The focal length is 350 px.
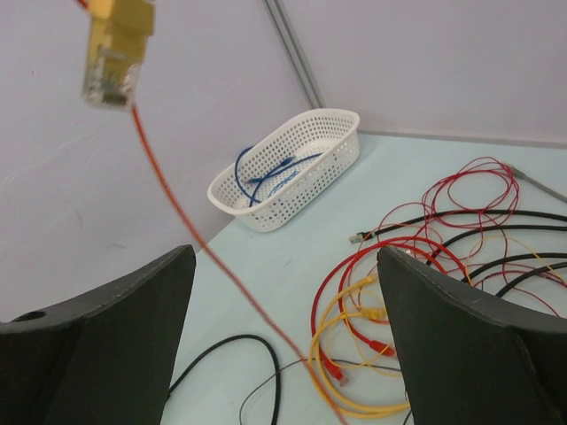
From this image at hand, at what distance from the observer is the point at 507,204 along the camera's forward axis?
0.51 m

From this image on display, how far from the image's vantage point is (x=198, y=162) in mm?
785

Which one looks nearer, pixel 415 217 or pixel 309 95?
pixel 415 217

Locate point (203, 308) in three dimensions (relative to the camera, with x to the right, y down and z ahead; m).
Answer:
(-0.154, 0.173, 0.635)

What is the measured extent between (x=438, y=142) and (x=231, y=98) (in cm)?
46.1

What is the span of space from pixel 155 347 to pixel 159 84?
697mm

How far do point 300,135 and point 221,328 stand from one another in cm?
51.9

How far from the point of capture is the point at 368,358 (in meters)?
0.43

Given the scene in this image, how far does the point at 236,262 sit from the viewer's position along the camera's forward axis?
2.261ft

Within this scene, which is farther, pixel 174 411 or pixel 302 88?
pixel 302 88

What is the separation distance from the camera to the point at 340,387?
1.369 feet

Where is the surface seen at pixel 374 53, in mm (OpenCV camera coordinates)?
(176, -327, 698)

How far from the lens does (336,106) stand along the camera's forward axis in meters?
0.89

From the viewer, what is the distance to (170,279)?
0.12 meters

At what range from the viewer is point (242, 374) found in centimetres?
49.2

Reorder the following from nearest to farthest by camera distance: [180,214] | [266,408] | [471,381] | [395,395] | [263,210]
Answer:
1. [471,381]
2. [395,395]
3. [266,408]
4. [263,210]
5. [180,214]

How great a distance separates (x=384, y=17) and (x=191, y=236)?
1.994 ft

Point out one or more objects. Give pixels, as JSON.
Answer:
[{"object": "yellow plug", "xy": [115, 44]}, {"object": "red-orange strand", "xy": [238, 284]}]
